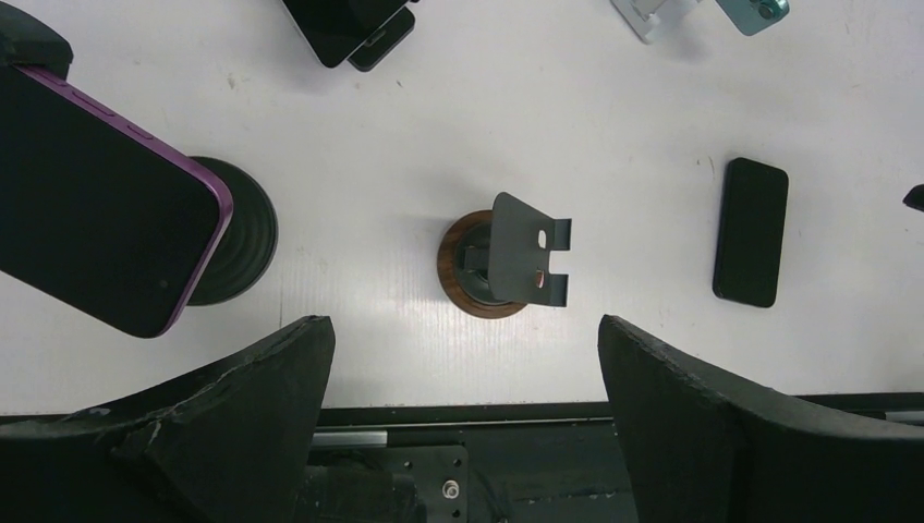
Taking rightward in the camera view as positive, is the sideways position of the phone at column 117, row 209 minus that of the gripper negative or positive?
negative
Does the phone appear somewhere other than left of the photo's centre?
no
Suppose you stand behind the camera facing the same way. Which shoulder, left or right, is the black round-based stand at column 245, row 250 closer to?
left
